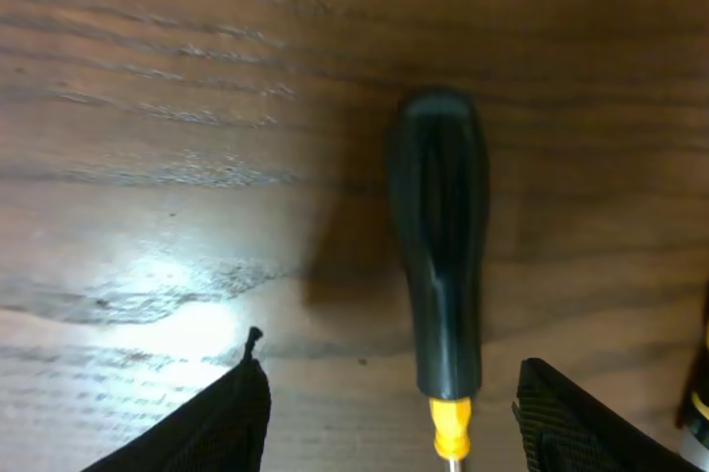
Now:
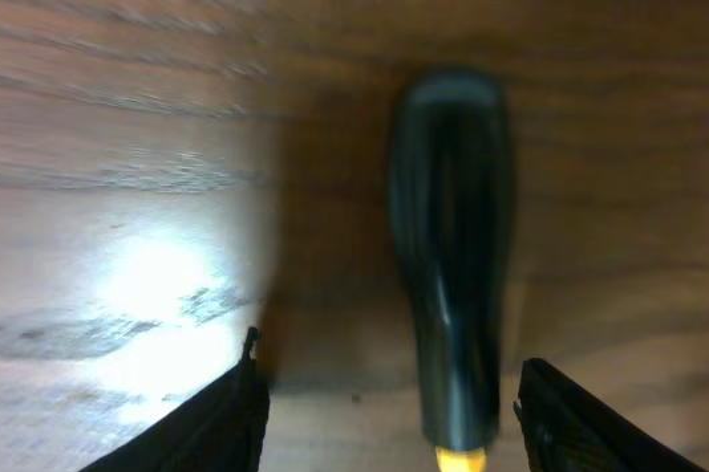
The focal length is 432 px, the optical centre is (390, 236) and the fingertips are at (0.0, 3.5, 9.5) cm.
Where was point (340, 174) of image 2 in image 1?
[350, 172]
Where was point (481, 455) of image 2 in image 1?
[466, 402]
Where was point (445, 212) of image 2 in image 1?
[431, 200]
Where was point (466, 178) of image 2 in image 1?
[447, 174]
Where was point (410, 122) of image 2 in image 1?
[405, 132]
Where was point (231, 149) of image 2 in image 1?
[265, 152]
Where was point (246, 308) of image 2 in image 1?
[273, 281]
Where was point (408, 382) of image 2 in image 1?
[407, 345]
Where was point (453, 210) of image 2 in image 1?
[437, 198]
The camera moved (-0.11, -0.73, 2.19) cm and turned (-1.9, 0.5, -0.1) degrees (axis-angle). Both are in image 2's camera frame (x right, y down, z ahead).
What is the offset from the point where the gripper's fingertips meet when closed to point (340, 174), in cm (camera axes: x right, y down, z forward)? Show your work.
In image 1: (350, 172)
Lens distortion: small
Without the rotation = (350, 172) rotated by (1.9, -0.5, 0.1) degrees = (346, 157)
Parallax in y = 157 − 174 = -17 px
Pixels from centre = 157 − 236 = -79 px
Depth = (focal length × move down − pixels from centre × move ahead) / parallax = (432 × (-0.73) − (-79) × 2.19) / (-17) = (-315.36 − (-173.01)) / (-17) = -142.35 / (-17) = 8.4 cm
Right of the camera = (x − centre x) × depth / focal length = (340 − 390) × 8.4 / 432 = -1.0 cm
Down from the camera = (y − centre y) × depth / focal length = (174 − 236) × 8.4 / 432 = -1.2 cm
From the fingertips = (right, down, depth) − fingertips = (-1.0, -1.2, 8.4) − (0.0, 3.5, 9.5) = (-1.0, -4.7, -1.1) cm
Between the fingers? no
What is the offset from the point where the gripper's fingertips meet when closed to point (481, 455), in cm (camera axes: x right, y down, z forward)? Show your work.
In image 1: (466, 402)
Lens distortion: small
Without the rotation = (466, 402) rotated by (1.9, -0.5, 0.1) degrees = (461, 386)
Parallax in y = 386 − 455 = -69 px
Pixels from centre = 386 − 236 = 150 px
Depth = (focal length × move down − pixels from centre × move ahead) / parallax = (432 × (-0.73) − 150 × 2.19) / (-69) = (-315.36 − 328.5) / (-69) = -643.86 / (-69) = 9.3 cm
Right of the camera = (x − centre x) × depth / focal length = (481 − 390) × 9.3 / 432 = 2.0 cm
Down from the camera = (y − centre y) × depth / focal length = (455 − 236) × 9.3 / 432 = 4.7 cm
From the fingertips = (right, down, depth) − fingertips = (2.0, 4.7, 9.3) − (0.0, 3.5, 9.5) = (2.0, 1.2, -0.2) cm
Between the fingers? maybe
